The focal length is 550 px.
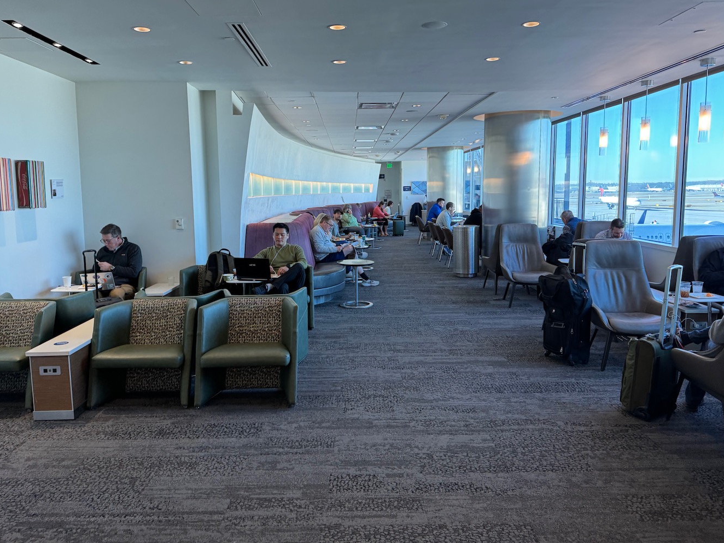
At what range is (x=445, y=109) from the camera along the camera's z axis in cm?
1044

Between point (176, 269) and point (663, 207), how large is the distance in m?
7.27

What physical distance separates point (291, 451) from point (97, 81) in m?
5.42

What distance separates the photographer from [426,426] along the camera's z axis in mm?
3927

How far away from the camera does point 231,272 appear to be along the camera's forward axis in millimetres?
6533

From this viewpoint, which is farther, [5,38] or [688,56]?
[688,56]

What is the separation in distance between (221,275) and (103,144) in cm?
246

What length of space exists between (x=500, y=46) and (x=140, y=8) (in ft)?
10.9

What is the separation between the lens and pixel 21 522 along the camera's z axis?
2.81m

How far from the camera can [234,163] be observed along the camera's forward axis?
303 inches

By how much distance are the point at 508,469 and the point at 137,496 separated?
2.15m

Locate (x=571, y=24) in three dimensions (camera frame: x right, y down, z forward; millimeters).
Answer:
(1798, -2123, 4679)

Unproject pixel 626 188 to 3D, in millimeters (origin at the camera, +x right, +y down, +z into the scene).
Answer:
(4643, -1455, 9642)

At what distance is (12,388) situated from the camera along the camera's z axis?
4583 millimetres

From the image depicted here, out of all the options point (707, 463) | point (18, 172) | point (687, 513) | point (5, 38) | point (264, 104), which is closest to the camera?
point (687, 513)

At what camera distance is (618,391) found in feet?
15.3

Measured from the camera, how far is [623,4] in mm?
4168

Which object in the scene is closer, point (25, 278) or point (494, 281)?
point (25, 278)

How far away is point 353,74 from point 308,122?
5.87 m

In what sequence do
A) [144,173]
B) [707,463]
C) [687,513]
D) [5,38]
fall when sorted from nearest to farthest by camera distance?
[687,513], [707,463], [5,38], [144,173]

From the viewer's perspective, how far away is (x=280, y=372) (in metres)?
4.54

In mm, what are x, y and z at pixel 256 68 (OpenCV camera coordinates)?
(-1206, -2311, 6140)
